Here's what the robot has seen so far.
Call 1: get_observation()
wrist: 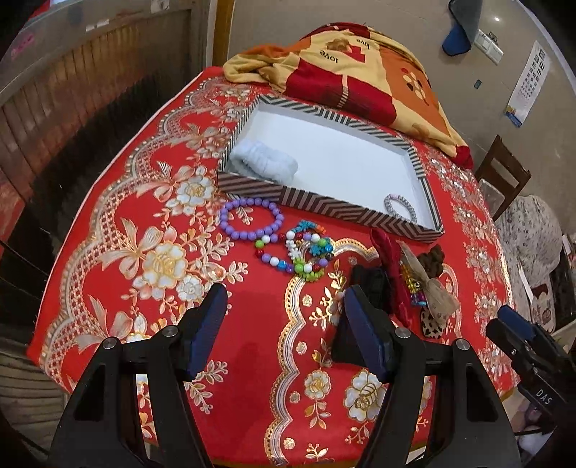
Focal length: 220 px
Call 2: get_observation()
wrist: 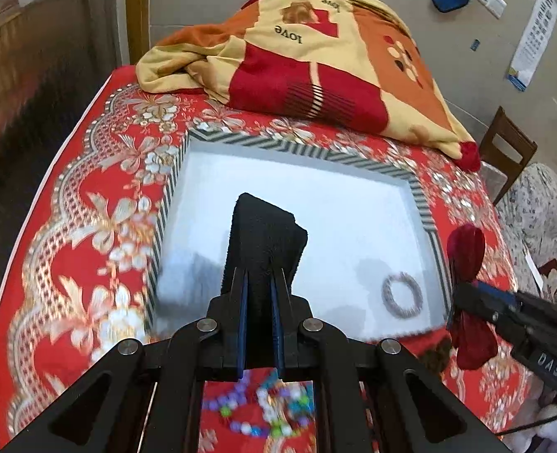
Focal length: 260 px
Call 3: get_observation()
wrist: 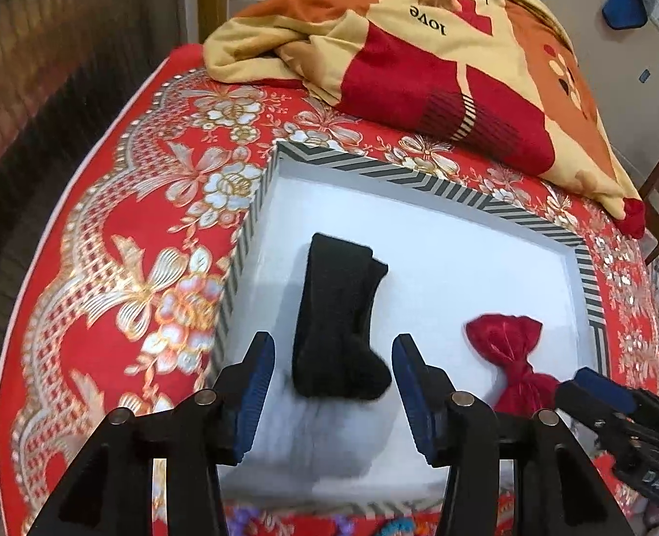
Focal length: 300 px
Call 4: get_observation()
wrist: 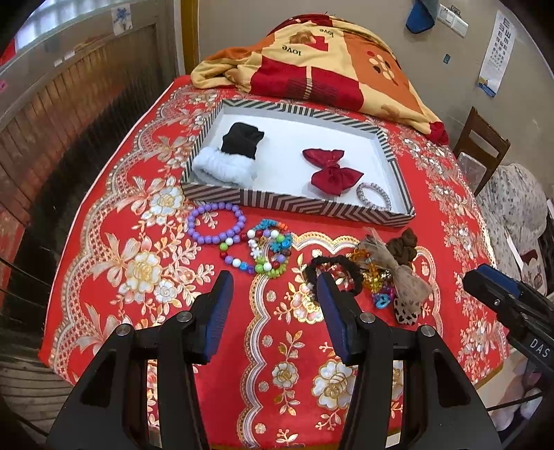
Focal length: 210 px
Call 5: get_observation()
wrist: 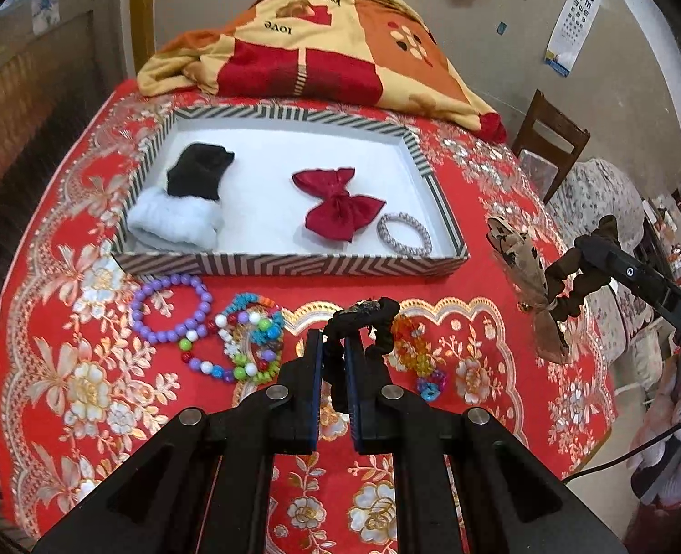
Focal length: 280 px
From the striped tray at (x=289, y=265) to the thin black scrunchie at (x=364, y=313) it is 0.119m.
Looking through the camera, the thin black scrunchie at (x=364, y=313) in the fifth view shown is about 0.119m away.
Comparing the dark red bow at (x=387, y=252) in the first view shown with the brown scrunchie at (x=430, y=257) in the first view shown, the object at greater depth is the brown scrunchie.
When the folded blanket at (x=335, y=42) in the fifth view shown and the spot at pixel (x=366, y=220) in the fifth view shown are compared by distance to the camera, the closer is the spot at pixel (x=366, y=220) in the fifth view shown.
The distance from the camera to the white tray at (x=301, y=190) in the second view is 0.308m.
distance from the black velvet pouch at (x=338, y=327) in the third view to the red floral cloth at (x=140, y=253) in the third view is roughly 0.149m
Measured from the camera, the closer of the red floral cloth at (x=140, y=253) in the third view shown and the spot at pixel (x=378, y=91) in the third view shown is the red floral cloth at (x=140, y=253) in the third view shown.
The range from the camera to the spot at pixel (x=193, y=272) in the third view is 0.187m.
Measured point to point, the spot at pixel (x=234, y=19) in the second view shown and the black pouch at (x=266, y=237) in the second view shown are 0.520m apart.
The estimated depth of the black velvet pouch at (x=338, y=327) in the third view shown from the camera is 0.141m.
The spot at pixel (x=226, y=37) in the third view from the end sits 0.255m from the camera.
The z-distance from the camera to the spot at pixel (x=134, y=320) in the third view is 0.164m.
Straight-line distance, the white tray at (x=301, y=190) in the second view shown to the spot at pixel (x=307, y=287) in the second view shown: 0.120m.
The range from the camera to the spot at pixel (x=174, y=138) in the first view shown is 0.301m.
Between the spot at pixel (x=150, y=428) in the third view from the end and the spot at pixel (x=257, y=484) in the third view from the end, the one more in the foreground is the spot at pixel (x=150, y=428) in the third view from the end.
